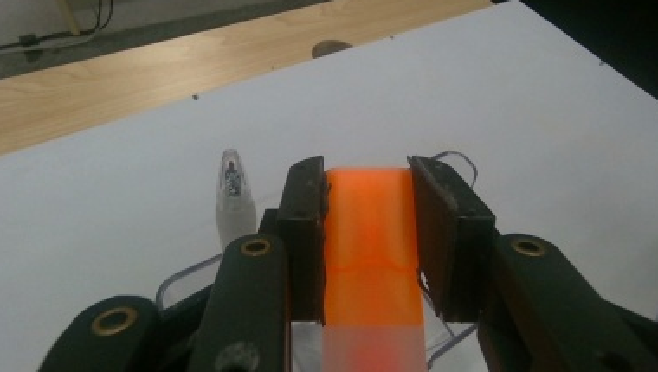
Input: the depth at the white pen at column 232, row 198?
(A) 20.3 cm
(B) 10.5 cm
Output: (B)
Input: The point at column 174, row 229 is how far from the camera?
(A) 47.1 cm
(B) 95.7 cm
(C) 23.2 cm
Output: (C)
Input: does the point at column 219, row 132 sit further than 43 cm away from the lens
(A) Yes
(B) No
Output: (B)
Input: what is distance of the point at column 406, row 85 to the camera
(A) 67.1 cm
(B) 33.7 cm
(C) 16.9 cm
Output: (B)
